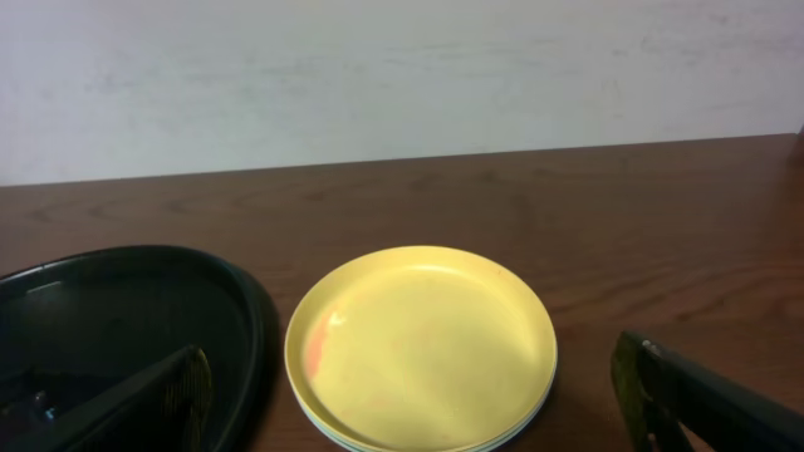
**Question:** Looking at this frame, should the TCP go left to align with the yellow plate near column 421, row 345? Answer yes or no.
**Answer:** No

**Question:** What's the approach-axis offset to the yellow plate near column 421, row 345 from the fingertips, in cm?
**Answer:** Projected onto the approach axis, the distance from the fingertips to the yellow plate near column 421, row 345 comes to 16.4 centimetres.

